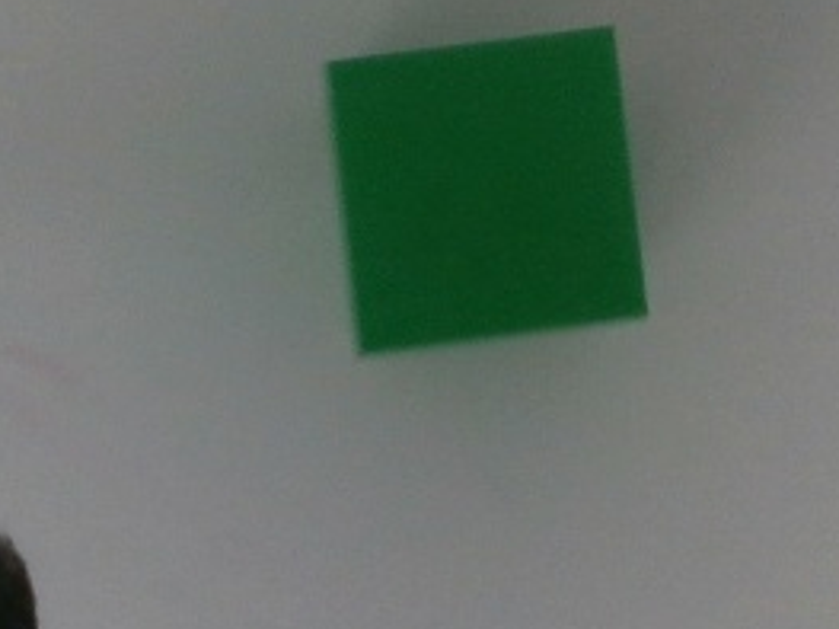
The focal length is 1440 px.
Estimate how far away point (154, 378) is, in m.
0.288
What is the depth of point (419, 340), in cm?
23.9
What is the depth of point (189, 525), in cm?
28.8
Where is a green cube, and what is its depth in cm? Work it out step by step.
Pixel: (483, 189)
Opposite edges: (342, 208), (634, 172)
Size in the image = √((634 − 342)² + (208 − 172)²) = 294 px
True size ≈ 4.9 cm
Distance from the camera = focal length × true size ÷ size in the image = 1440 × 4.9 ÷ 294 = 24.0 cm
